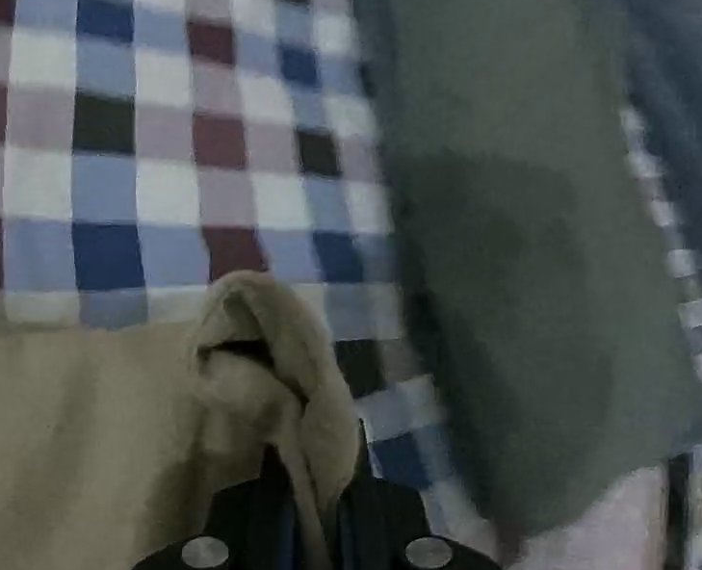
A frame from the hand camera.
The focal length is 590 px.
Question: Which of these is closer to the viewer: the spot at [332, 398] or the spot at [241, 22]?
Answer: The spot at [332, 398] sits closer.

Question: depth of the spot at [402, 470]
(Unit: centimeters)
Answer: It's about 24.9 cm away.

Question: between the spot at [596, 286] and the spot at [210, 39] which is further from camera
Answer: I think the spot at [596, 286].

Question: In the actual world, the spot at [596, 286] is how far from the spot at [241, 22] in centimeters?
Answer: That's roughly 24.2 cm.

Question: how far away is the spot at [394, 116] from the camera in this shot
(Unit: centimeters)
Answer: Around 28.7 cm.

